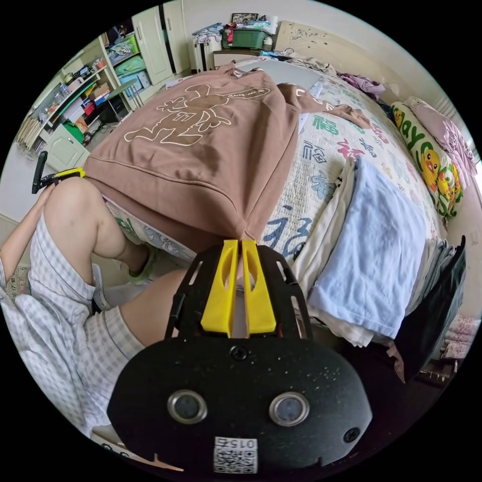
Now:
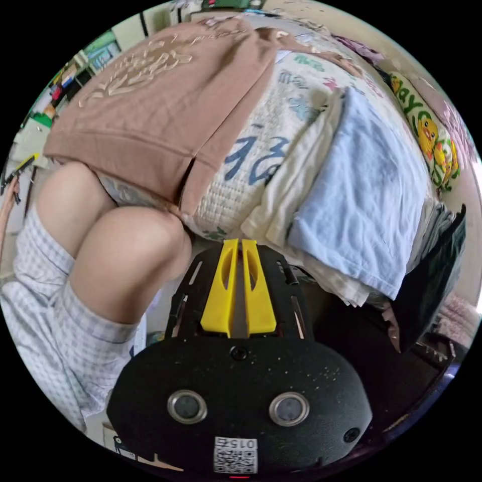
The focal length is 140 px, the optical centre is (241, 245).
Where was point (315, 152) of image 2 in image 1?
[331, 230]
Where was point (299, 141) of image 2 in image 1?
[319, 220]
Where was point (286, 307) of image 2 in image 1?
on the gripper
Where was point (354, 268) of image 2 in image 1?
[358, 318]
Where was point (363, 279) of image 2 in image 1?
[366, 325]
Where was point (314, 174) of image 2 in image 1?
[329, 250]
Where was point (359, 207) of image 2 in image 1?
[363, 272]
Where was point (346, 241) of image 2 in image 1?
[352, 299]
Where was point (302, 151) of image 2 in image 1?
[321, 230]
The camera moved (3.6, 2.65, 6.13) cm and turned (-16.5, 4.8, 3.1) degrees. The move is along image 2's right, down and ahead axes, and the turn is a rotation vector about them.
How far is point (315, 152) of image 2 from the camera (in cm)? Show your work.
In image 1: (331, 230)
Lens distortion: too large to triangulate
Depth ~ 14.4 cm
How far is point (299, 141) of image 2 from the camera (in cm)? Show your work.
In image 1: (319, 220)
Lens distortion: too large to triangulate
Depth ~ 15.0 cm
